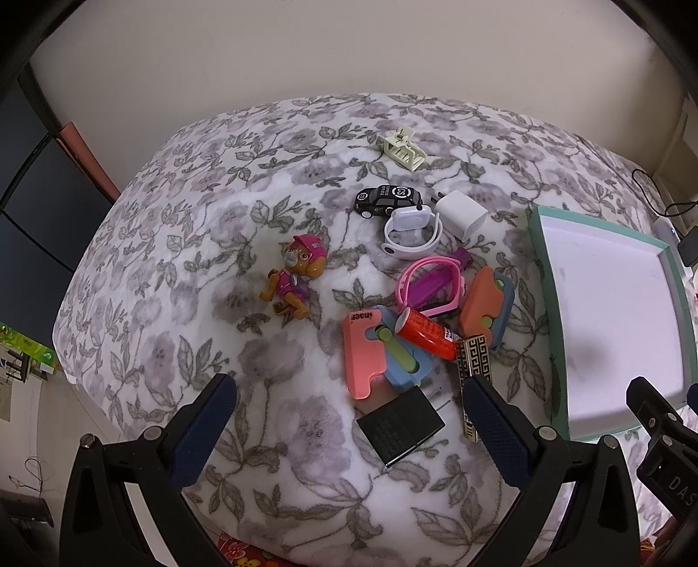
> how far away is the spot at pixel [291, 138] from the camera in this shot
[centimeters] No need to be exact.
39 cm
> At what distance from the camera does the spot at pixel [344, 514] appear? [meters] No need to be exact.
0.16 m
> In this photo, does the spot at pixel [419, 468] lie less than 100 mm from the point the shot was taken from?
no
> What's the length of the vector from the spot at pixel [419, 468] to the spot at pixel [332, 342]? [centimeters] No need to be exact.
13 cm
